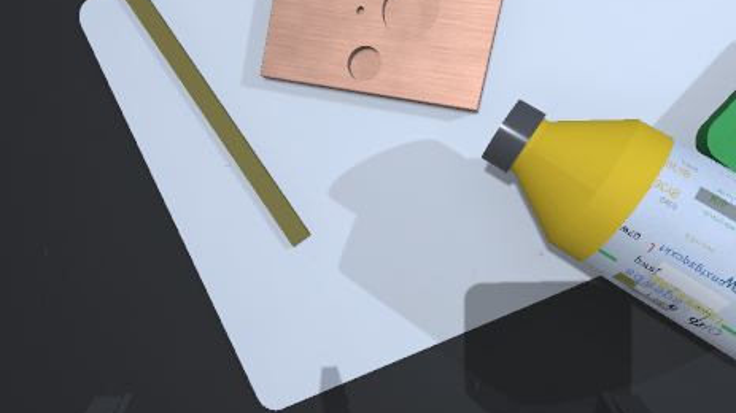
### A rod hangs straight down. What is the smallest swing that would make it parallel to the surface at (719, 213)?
roughly 68 deg

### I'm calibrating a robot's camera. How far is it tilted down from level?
roughly 76 deg

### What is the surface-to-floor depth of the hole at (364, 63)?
roughly 0.7 cm

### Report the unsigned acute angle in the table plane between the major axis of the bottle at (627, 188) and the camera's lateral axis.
roughly 32 deg

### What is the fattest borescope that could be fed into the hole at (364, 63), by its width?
roughly 1.8 cm

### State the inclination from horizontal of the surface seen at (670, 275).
roughly 32 deg

